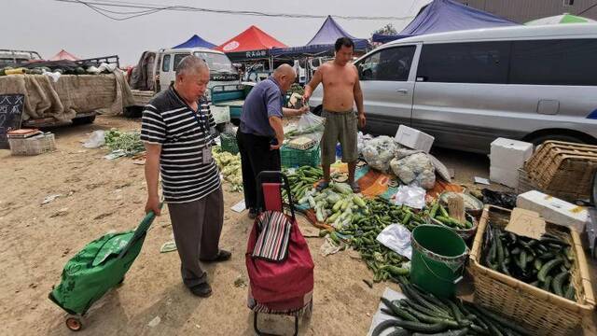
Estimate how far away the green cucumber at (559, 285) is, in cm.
224.9
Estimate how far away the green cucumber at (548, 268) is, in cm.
239.8
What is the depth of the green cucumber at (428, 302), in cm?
244.7
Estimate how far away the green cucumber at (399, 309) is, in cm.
236.7
